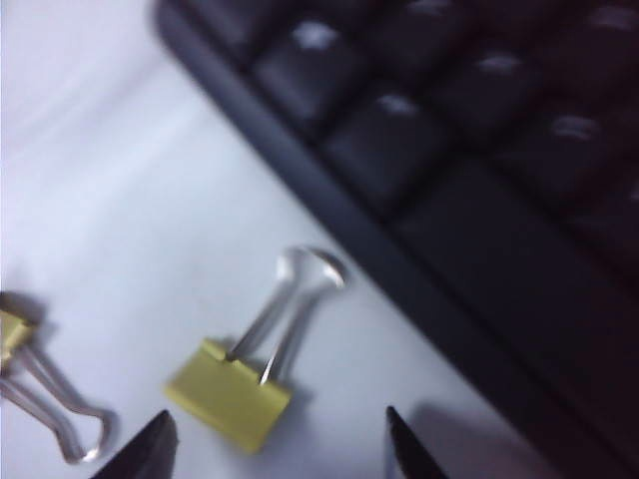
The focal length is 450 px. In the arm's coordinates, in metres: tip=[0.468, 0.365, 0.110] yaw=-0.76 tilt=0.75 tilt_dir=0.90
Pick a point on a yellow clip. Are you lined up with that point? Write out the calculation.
Yellow clip: at (232, 394)
Spot straight below the gripper: (292, 404)
Offset right in the picture ≈ -0.014 m
Offset up in the picture ≈ 0.002 m
Picture right, in the arm's axes = (cos(yaw), sin(yaw)) = (cos(-0.76), sin(-0.76)) = (0.725, -0.689)
Picture up, in the arm's axes = (-sin(yaw), cos(yaw)) = (0.689, 0.725)
Move = offset right × picture right + offset up × picture up = -0.014 × (0.725, -0.689) + 0.002 × (0.689, 0.725) = (-0.009, 0.011) m
Goal = tip + move = (0.468, 0.365) + (-0.009, 0.011) = (0.459, 0.376) m
Distance to move = √((-0.009)² + 0.011²) = 0.014 m
Lined up (within 0.02 m)? 0.014 < 0.02, so yes
